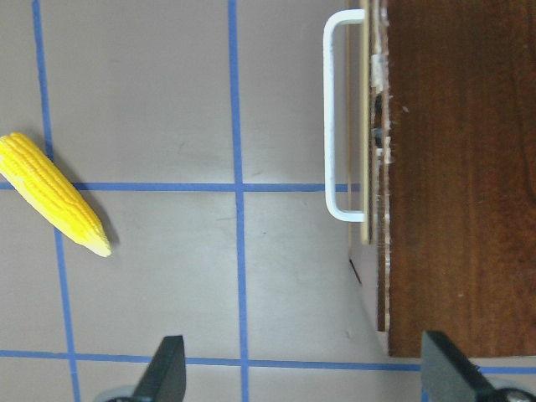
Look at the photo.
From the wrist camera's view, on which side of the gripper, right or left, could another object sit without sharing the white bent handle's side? left
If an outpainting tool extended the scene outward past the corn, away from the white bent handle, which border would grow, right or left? left
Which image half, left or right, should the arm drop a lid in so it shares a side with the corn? left
